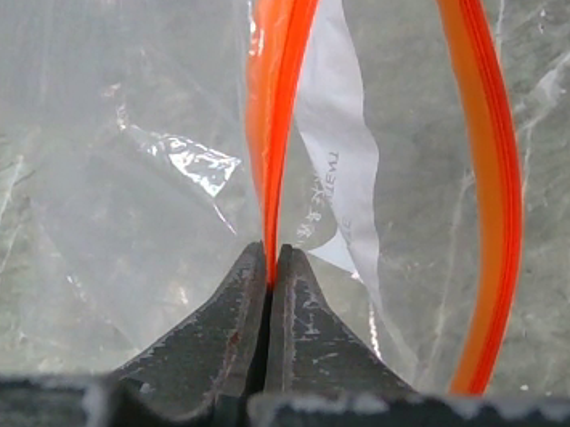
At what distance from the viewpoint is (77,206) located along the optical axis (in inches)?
14.53

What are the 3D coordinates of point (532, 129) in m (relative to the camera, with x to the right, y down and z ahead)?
(0.125, -0.042, 0.343)

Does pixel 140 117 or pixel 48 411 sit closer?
pixel 48 411

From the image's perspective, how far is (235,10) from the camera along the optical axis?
0.368 m

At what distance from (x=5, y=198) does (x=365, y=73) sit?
20.3 centimetres

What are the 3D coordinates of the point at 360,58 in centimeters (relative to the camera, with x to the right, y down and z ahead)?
(4.0, -8.1, 36.0)

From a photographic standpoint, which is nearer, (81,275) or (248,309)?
(248,309)

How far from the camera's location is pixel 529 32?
351 mm

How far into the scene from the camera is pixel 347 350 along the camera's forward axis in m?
0.090

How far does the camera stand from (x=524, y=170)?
0.340 meters

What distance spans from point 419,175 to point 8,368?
0.230 meters

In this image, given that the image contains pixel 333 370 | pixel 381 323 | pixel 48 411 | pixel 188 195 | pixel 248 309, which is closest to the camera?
pixel 48 411

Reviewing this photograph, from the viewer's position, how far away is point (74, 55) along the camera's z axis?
38.3 centimetres

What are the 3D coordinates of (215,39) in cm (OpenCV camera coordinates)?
(-3.7, -9.4, 37.0)

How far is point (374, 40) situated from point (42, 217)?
0.199 meters

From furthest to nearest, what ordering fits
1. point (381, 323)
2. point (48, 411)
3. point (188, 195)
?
point (188, 195), point (381, 323), point (48, 411)

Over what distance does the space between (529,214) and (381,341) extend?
0.313ft

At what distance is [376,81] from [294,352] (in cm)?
28.6

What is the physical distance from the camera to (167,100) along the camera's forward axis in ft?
1.218

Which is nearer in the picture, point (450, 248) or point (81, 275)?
point (450, 248)

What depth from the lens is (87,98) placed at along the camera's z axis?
37.8cm

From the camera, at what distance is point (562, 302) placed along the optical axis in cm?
32.8
